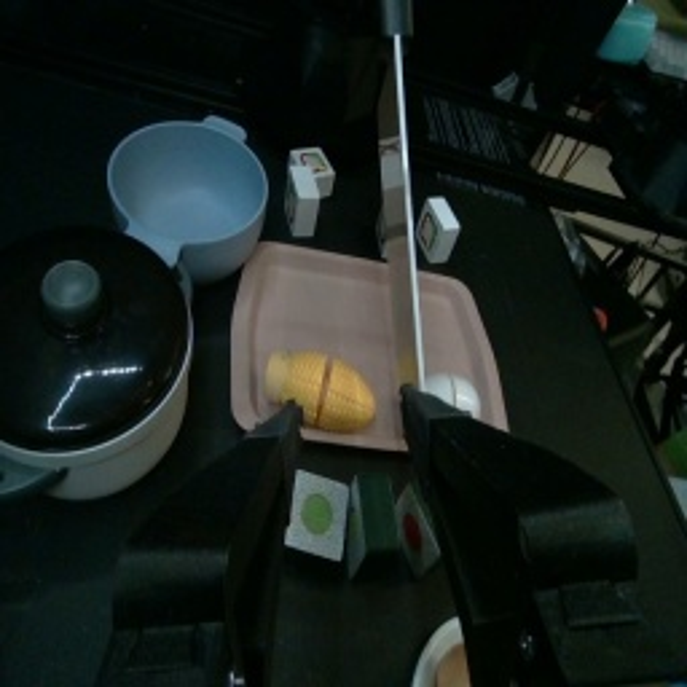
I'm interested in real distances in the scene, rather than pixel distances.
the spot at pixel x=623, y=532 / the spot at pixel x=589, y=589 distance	1.0 cm
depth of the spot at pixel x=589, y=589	7.1 cm
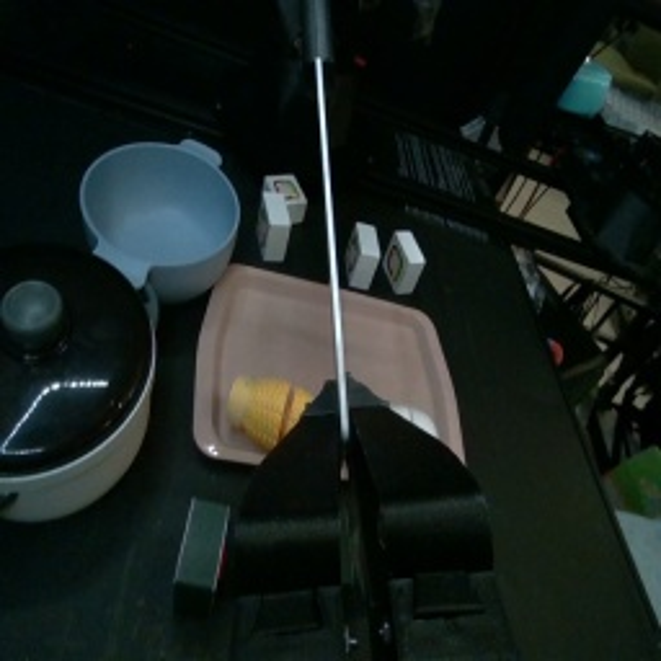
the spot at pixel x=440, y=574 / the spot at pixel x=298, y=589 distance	2.5 cm
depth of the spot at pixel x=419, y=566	7.0 cm
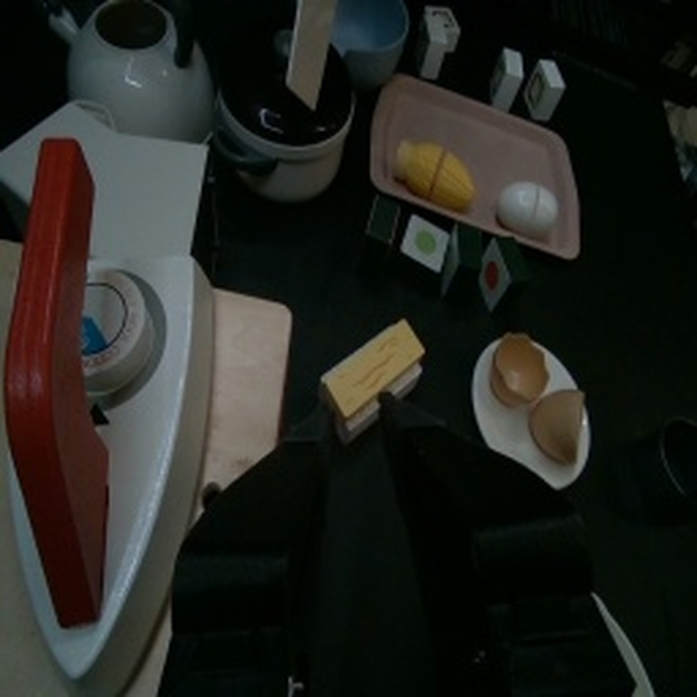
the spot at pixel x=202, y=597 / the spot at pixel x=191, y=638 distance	0.5 cm
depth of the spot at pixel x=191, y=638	6.9 cm
